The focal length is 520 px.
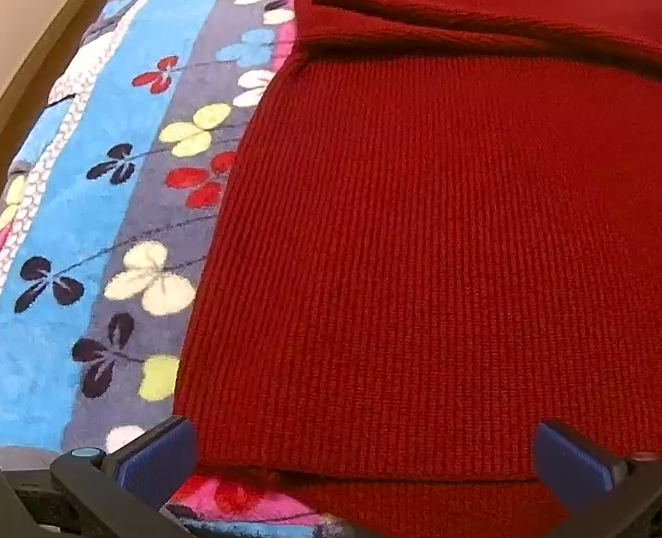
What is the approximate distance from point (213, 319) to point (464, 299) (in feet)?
0.518

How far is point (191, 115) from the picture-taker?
0.451 m

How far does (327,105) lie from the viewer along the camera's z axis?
420 millimetres

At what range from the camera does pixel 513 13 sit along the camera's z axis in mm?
437

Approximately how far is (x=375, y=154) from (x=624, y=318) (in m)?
0.211

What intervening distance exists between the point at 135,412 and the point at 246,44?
385 mm

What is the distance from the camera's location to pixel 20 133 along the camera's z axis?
1.290 m

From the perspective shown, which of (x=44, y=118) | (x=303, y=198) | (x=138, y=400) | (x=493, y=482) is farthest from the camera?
(x=44, y=118)

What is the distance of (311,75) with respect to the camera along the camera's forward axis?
44.9 centimetres

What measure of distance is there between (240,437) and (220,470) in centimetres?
3.0

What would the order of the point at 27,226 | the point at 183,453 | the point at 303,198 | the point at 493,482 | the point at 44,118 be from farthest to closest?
the point at 44,118 → the point at 27,226 → the point at 303,198 → the point at 493,482 → the point at 183,453

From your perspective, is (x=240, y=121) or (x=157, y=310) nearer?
(x=157, y=310)

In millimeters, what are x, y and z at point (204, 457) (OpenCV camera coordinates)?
(-74, 107, 278)

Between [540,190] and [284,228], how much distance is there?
0.605ft

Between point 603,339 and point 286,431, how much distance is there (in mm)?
201

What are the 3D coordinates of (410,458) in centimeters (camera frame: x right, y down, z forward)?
(4.3, 10.4, 27.1)

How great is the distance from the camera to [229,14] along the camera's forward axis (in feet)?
1.817

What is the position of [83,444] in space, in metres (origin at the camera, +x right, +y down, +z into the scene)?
(-0.168, 0.114, 0.305)

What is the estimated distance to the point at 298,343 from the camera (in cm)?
30.7

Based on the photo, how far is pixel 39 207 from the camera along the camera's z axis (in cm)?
41.9

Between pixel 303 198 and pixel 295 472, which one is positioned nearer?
pixel 295 472

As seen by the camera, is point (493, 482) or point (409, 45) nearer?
point (493, 482)

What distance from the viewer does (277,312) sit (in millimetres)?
320
